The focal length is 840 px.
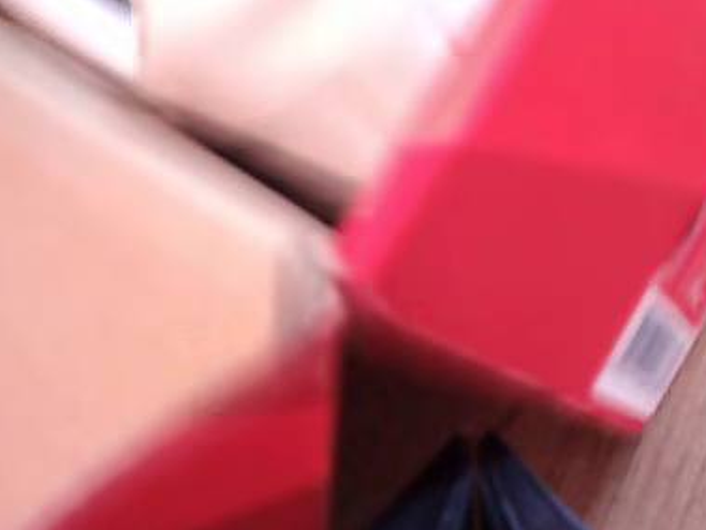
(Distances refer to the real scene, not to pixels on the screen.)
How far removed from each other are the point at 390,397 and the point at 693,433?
0.07 meters

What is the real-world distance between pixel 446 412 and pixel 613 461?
0.135 feet

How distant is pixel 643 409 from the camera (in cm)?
15.5

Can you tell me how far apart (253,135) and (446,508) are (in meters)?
0.08

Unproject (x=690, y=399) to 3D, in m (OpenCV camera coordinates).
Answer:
(0.070, 0.028, 0.170)

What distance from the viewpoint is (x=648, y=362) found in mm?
142

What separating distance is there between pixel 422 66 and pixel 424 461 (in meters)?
0.10

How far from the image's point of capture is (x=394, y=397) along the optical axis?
0.20 metres

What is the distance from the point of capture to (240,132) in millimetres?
160

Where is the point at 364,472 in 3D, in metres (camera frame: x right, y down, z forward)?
(0.003, 0.051, 0.206)

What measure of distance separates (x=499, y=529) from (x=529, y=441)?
0.09m

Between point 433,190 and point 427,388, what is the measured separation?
0.12 meters

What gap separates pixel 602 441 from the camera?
17.8 centimetres

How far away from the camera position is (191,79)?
0.502 ft

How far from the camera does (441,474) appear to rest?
0.11 m

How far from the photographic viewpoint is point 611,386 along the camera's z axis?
0.14 metres

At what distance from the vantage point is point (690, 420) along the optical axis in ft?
0.55

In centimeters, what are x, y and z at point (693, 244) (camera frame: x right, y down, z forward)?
(5.5, -0.3, 13.3)
